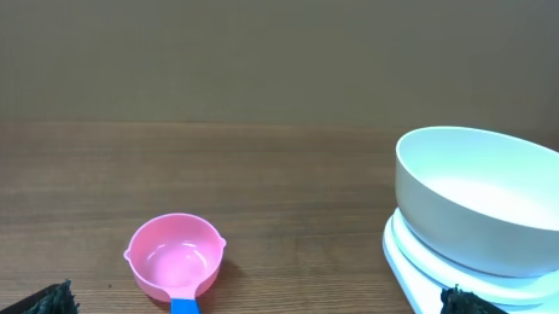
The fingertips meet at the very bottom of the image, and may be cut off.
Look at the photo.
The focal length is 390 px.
Q1. What about the scale at x=549, y=301, within 0.17 m of the jaw tips?
A1. No.

Q2. How distant is the pink scoop at x=174, y=253 from the gripper fingertips? Roughly is fine.
A2. About 0.26 m.

Q3. Is the white bowl at x=506, y=205 sitting left or right of the fingertips?
A3. Right.

Q4. Advance the TCP 0.1 m along its approach direction: would it remain short of the white bowl at x=506, y=205?
A4. Yes.

